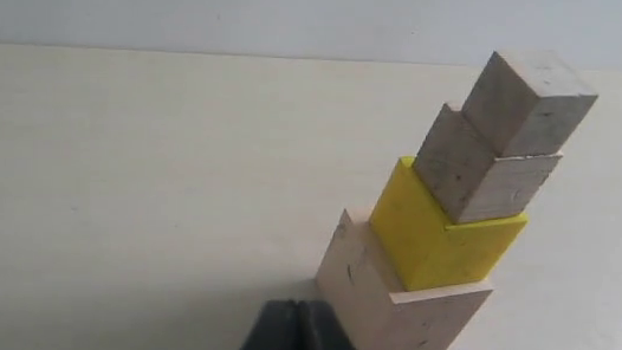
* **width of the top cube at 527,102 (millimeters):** 55
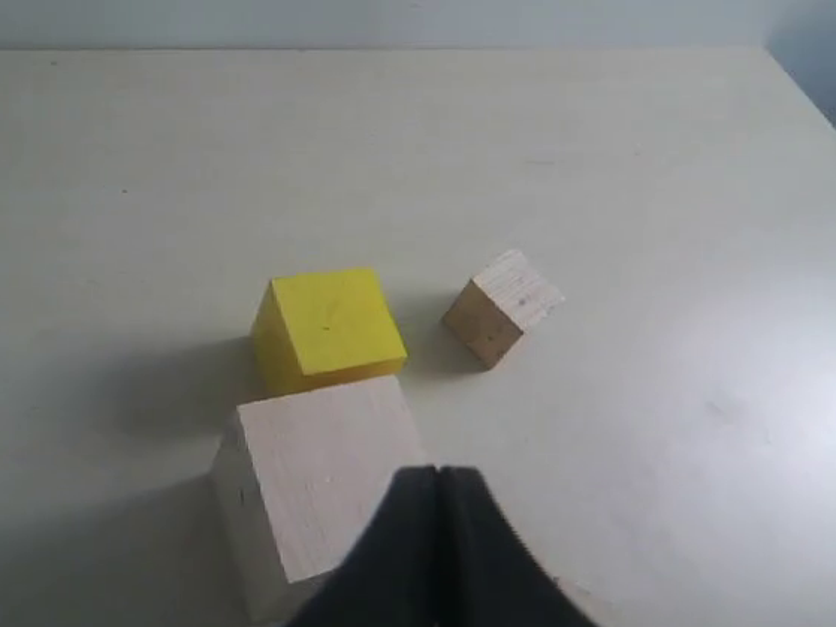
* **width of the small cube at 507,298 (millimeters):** 46
